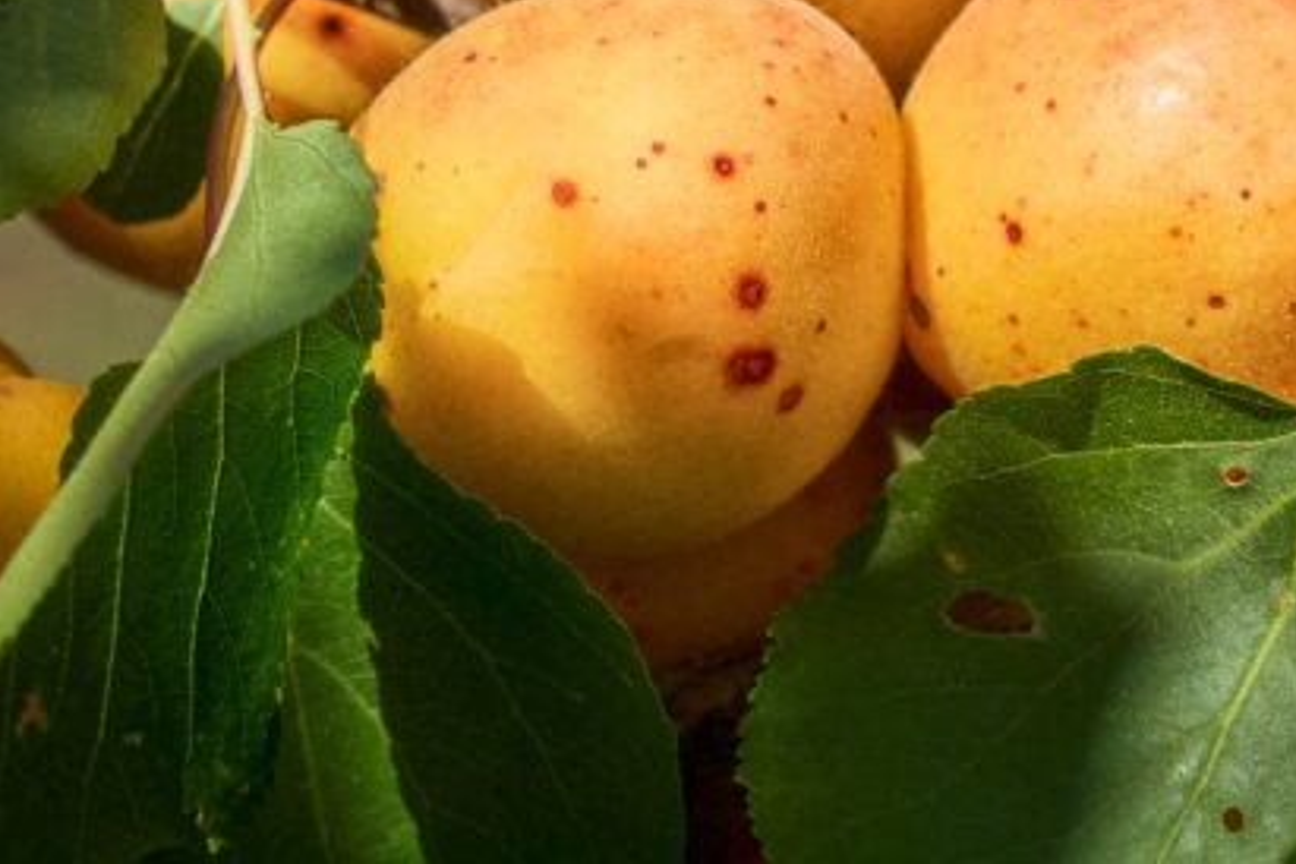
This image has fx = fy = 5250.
the ripe apricot at column 1228, row 146 camera depth (centimetres): 38
the green leaf at column 159, row 562 camera distance (centimetres): 35
